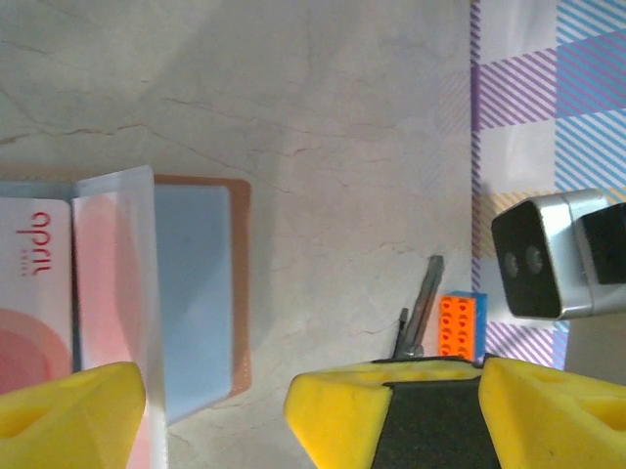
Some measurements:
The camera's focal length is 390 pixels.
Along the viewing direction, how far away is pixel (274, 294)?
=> around 21.3cm
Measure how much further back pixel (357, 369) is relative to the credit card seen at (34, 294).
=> around 2.0cm
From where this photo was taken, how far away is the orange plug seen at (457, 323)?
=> around 38.1cm
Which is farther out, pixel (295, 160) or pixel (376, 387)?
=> pixel (295, 160)
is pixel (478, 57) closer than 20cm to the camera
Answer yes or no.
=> no
